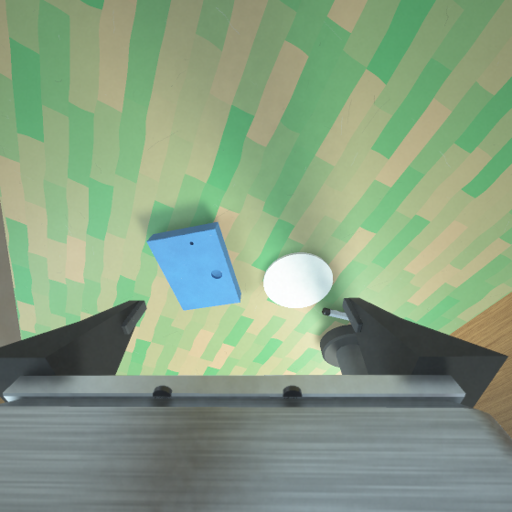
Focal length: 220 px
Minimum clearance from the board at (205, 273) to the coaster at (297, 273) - 35 mm
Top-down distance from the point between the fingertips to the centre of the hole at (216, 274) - 105 mm
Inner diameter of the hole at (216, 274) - 14 mm
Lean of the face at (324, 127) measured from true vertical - 90 degrees
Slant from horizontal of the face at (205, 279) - 0 degrees
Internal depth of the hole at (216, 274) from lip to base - 4 mm
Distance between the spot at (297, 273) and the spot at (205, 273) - 121 mm
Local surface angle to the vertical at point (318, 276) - 90 degrees
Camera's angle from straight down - 32 degrees
